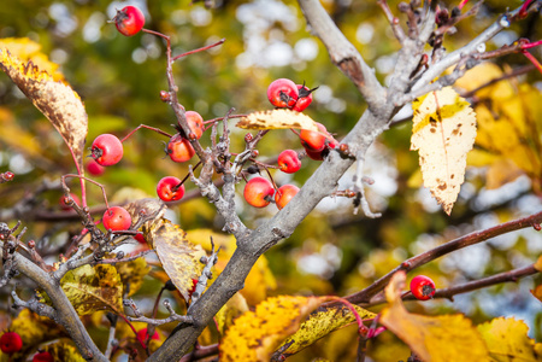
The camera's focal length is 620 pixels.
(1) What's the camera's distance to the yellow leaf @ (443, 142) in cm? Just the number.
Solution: 19.5
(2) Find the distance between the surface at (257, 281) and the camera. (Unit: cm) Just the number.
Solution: 27.8
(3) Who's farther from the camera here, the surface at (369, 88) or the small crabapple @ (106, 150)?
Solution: small crabapple @ (106, 150)
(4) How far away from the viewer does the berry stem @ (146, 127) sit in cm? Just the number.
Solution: 19.6
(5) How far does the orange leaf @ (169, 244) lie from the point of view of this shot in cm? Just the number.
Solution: 20.3
